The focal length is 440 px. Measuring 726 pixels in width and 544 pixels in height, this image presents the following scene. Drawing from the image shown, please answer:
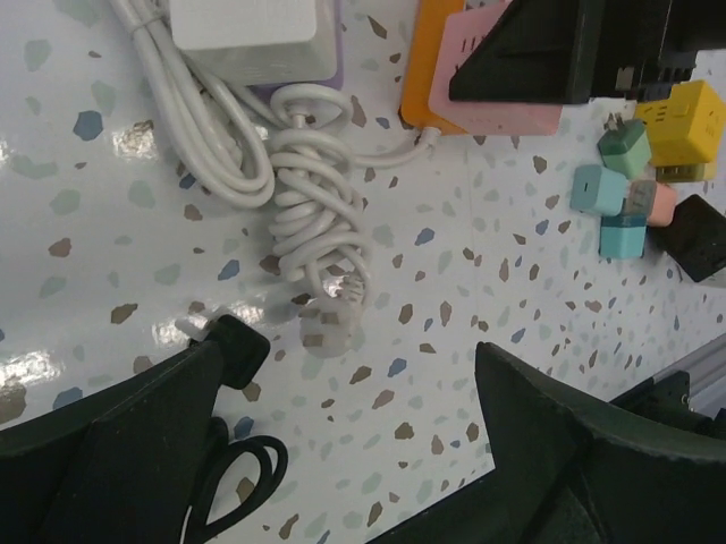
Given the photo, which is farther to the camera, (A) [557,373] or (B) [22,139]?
(A) [557,373]

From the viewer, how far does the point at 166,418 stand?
0.106 m

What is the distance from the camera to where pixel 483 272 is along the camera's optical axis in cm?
37.6

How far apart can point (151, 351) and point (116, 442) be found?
0.185 metres

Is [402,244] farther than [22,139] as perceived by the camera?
Yes

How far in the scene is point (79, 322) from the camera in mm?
232

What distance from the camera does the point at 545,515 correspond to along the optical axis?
0.091 metres

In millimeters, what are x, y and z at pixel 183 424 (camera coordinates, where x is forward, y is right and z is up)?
(116, -49, -39)

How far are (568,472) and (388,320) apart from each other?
0.253 m

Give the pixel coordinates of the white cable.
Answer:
[318, 215]

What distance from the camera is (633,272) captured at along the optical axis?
1.625ft

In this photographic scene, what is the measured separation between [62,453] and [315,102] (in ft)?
0.818

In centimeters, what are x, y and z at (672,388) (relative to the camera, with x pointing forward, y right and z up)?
(55.7, 38.4, -14.3)

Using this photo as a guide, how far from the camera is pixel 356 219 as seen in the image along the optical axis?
0.814 feet

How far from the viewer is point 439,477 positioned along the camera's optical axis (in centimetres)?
38.3

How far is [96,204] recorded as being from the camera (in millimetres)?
228

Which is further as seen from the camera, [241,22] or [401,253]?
[401,253]

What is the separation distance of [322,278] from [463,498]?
0.253 m
